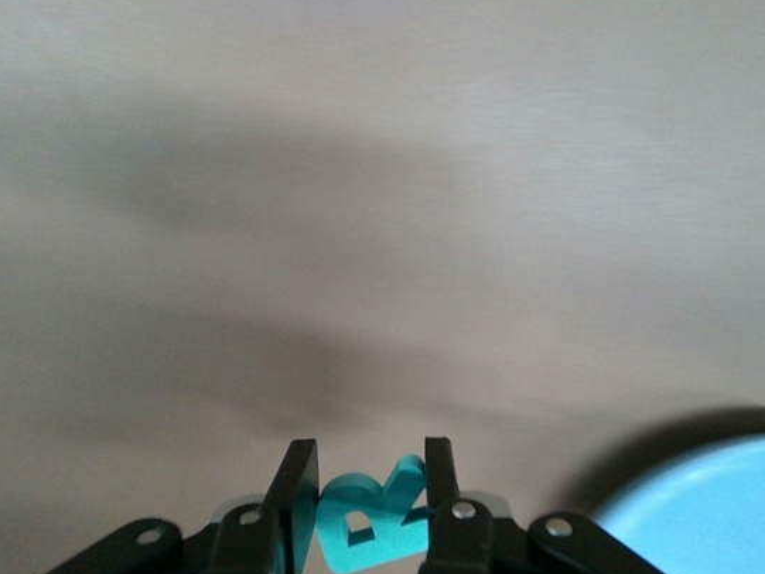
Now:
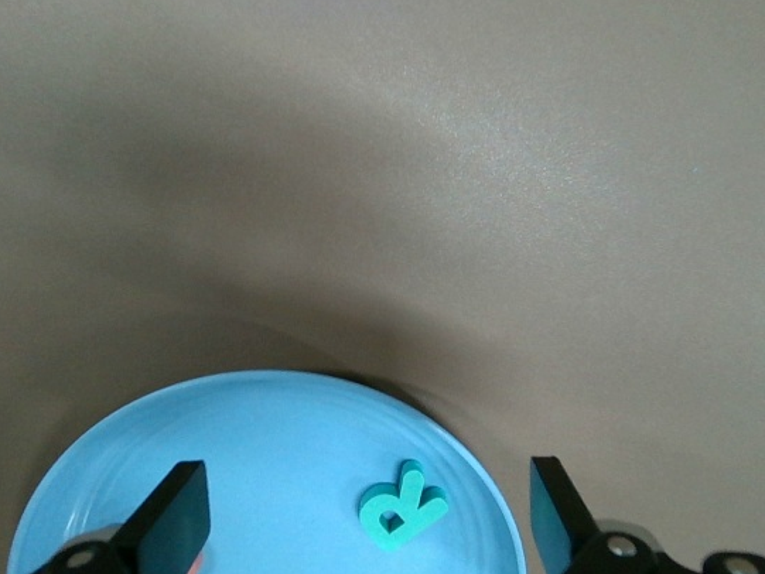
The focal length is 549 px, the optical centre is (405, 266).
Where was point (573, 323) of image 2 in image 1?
out of view
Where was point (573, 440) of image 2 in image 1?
out of view
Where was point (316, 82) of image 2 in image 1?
[755, 168]
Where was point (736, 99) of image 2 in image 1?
out of view
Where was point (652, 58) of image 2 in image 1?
out of view
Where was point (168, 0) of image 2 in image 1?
[621, 119]
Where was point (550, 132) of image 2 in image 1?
out of view
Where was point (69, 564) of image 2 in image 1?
on the gripper
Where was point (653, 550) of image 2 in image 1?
on the gripper
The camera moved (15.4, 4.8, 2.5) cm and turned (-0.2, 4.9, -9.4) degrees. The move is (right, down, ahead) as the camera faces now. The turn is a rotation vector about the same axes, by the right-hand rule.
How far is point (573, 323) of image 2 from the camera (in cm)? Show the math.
Same point in image 1: out of view, so can't triangulate
Estimated depth ≈ 22.1 cm
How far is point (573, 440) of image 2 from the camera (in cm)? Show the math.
Same point in image 1: out of view, so can't triangulate
Estimated depth ≈ 23.1 cm
